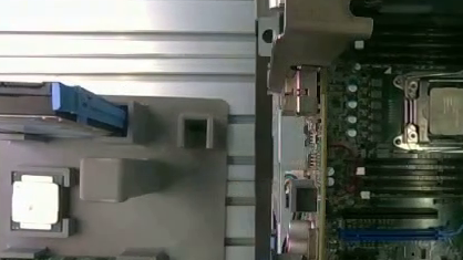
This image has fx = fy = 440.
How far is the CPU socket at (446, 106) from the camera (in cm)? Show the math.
True size ≈ 7.2 cm
Edge pixels: (446, 150), (447, 73)
Apparent size = √((447 − 446)² + (150 − 73)²) = 77 px
Distance = focal length × true size ÷ apparent size = 440 × 7.2 ÷ 77 = 41.1 cm
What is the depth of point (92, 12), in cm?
41.9
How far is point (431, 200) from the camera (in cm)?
41.0
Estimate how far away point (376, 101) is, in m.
0.400
